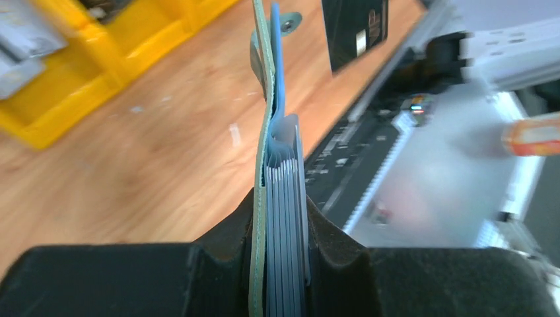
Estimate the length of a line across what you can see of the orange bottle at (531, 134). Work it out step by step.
Actual span ≈ 9.8 cm
Edges: (531, 117), (531, 155)
Span in the image = 155 - 117 = 38 px
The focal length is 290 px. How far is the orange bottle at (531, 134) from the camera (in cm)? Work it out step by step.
Depth = focal length * actual span / span in the image = 290 * 9.8 / 38 = 74.8 cm
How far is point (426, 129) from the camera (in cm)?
63.4
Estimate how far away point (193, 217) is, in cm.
39.3
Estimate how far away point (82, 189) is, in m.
0.338
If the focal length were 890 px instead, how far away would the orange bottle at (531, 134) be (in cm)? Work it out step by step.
Depth = focal length * actual span / span in the image = 890 * 9.8 / 38 = 229.5 cm
